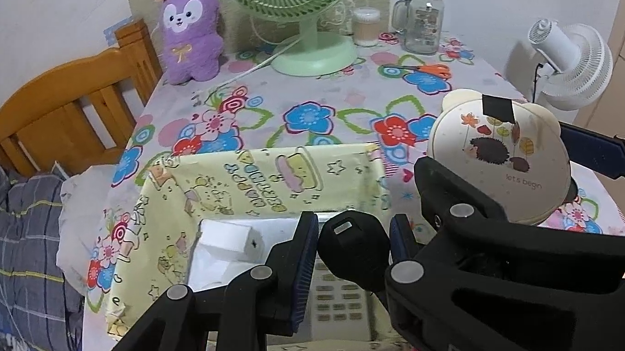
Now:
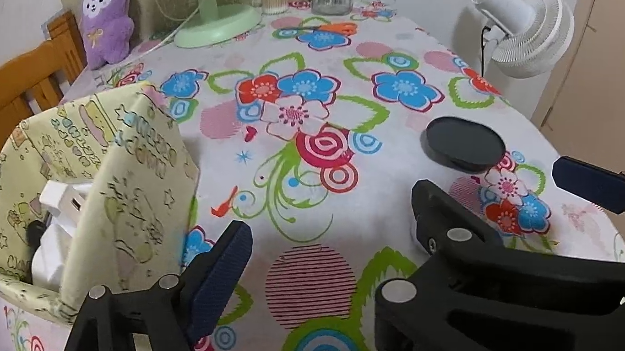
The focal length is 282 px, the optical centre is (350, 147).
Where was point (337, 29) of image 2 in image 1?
[434, 71]
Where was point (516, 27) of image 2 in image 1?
[565, 65]
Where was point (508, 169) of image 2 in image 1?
[577, 202]
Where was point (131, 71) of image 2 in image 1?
[233, 93]
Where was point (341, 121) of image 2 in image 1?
hidden
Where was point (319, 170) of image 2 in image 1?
hidden
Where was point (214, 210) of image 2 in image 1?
hidden
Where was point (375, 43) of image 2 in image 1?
hidden
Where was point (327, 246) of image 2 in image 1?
hidden
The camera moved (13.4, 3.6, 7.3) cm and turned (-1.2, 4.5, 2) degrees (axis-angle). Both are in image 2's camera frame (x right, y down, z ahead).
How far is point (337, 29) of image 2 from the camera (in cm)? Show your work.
Match in image 1: (434, 71)
Lens distortion: too large to triangulate
Depth by eye ≈ 43.4 cm
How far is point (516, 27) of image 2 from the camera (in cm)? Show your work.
Match in image 1: (565, 65)
Lens distortion: too large to triangulate
Depth by eye ≈ 57.5 cm
